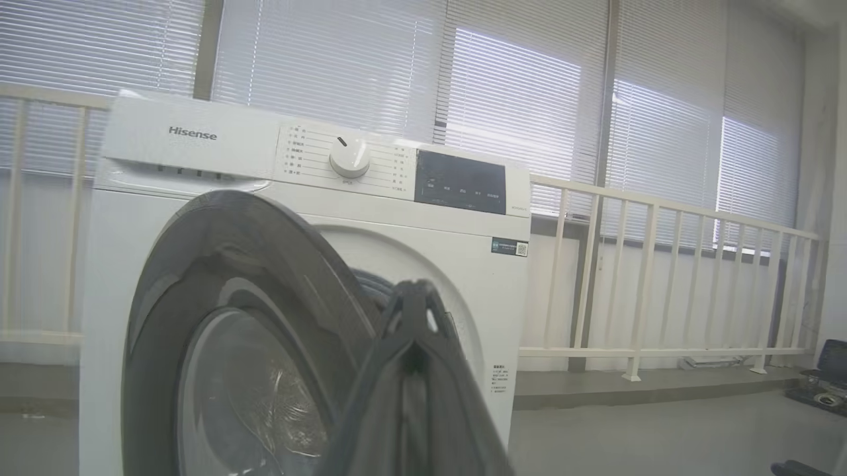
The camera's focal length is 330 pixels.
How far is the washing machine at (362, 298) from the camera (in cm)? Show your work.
True size ≈ 57.5 cm
Edges: (84, 281), (523, 308)
Size in the image = √((523 - 84)² + (308 - 281)²) = 440 px
Distance = focal length × true size / size in the image = 330 × 57.5 / 440 = 43.1 cm
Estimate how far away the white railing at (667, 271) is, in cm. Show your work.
True size ≈ 81.1 cm
Edges: (651, 356), (680, 203)
Size in the image = √((680 - 651)² + (356 - 203)²) = 156 px
Distance = focal length × true size / size in the image = 330 × 81.1 / 156 = 171.6 cm
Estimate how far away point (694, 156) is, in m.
1.821
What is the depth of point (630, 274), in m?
1.658
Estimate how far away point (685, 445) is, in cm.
118.5
